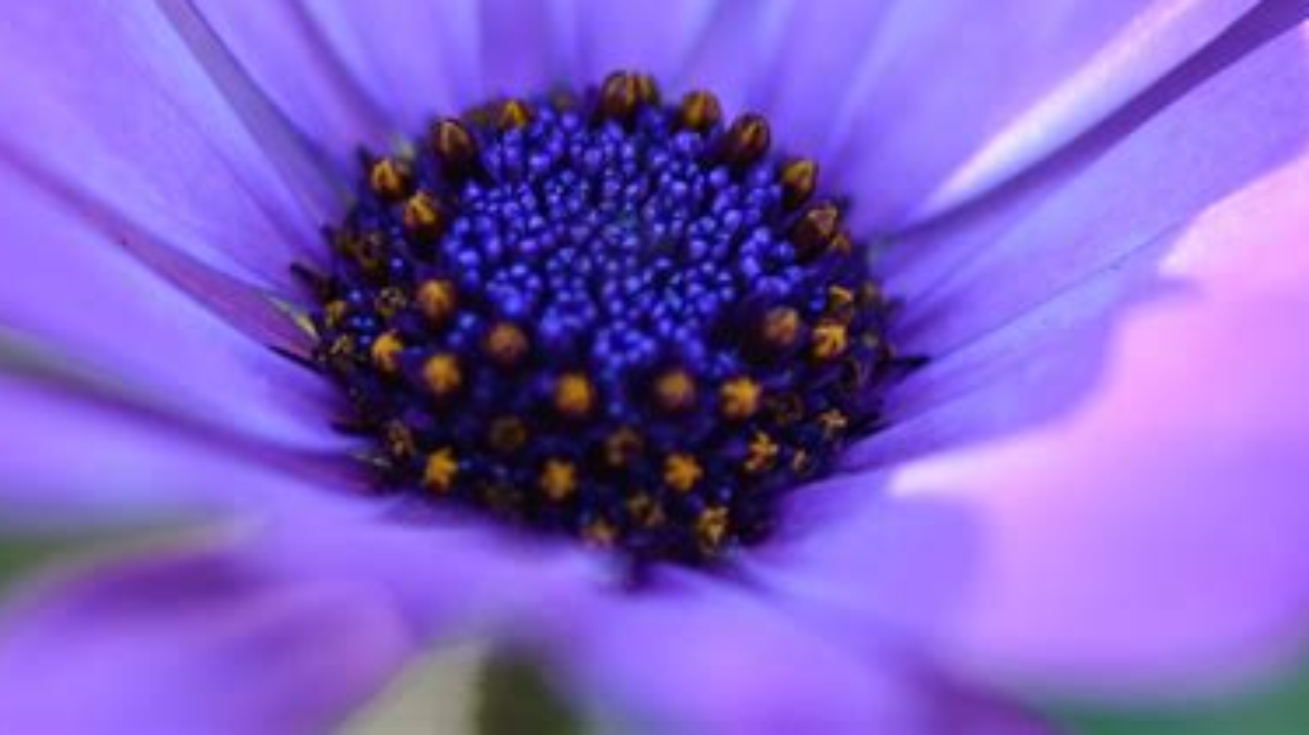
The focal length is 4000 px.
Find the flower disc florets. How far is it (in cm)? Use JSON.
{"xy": [600, 320], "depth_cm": 9.3}
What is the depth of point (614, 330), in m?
0.093
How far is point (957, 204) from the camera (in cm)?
9.9
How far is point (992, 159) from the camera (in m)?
0.100
